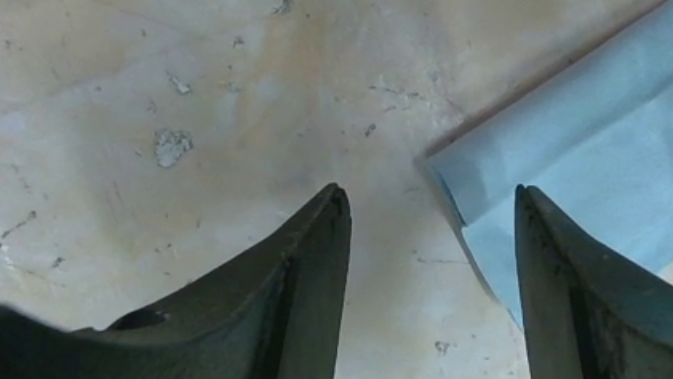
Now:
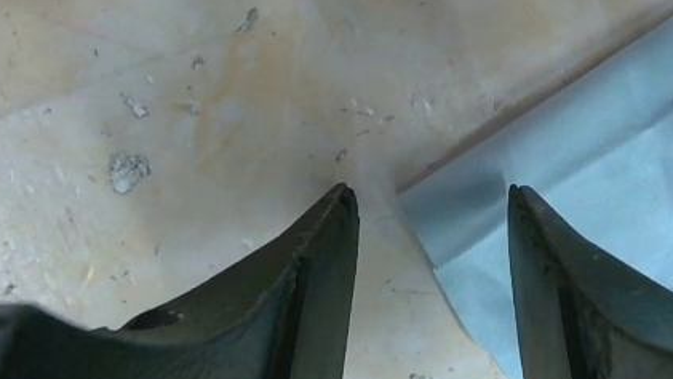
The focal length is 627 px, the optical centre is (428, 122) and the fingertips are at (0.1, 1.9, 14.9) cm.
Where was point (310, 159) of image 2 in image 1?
[342, 134]
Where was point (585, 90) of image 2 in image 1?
[592, 66]
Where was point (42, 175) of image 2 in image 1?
[91, 150]
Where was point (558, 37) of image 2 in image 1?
[563, 20]
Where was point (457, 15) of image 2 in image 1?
out of view
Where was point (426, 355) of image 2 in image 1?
[450, 322]
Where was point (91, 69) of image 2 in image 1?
[139, 48]
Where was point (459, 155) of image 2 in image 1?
[478, 126]
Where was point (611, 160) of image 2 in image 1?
[619, 129]
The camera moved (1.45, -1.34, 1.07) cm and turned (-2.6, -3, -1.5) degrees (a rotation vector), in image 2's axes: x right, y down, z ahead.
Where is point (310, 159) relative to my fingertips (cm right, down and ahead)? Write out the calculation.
Same point in image 1: (342, 134)
Lens distortion: small
Without the rotation = (342, 134) rotated by (2.6, 3, 1.5) degrees = (375, 104)
Disparity in x = 375 - 310 = 65 px
Pixels from centre = 375 - 428 = -53 px
Depth = (focal length · move right - pixels from centre · move ahead) / disparity = (627 · 1.45 - (-53) · 1.07) / 65 = (909.15 - (-56.71)) / 65 = 965.86 / 65 = 14.9 cm
Right of the camera = (x - centre x) · depth / focal length = (310 - 428) · 14.9 / 627 = -2.8 cm
Down from the camera = (y - centre y) · depth / focal length = (159 - 122) · 14.9 / 627 = 0.9 cm
Offset = (right, down, depth) - fingertips = (-2.8, 0.9, 14.9) - (0.1, 1.9, 14.9) = (-2.9, -1.0, 0.0) cm
Between the fingers? maybe
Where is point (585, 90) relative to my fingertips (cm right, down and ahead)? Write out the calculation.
Same point in image 1: (592, 66)
Lens distortion: small
Without the rotation = (592, 66) rotated by (2.6, 3, 1.5) degrees = (630, 41)
Disparity in y = 41 - 90 = -49 px
Pixels from centre = 41 - 122 = -81 px
Depth = (focal length · move down - pixels from centre · move ahead) / disparity = (627 · (-1.34) - (-81) · 1.07) / (-49) = (-840.18 - (-86.67)) / (-49) = -753.51 / (-49) = 15.4 cm
Right of the camera = (x - centre x) · depth / focal length = (585 - 428) · 15.4 / 627 = 3.9 cm
Down from the camera = (y - centre y) · depth / focal length = (90 - 122) · 15.4 / 627 = -0.8 cm
Offset = (right, down, depth) - fingertips = (3.9, -0.8, 15.4) - (0.1, 1.9, 14.9) = (3.8, -2.7, 0.5) cm
Between the fingers? no
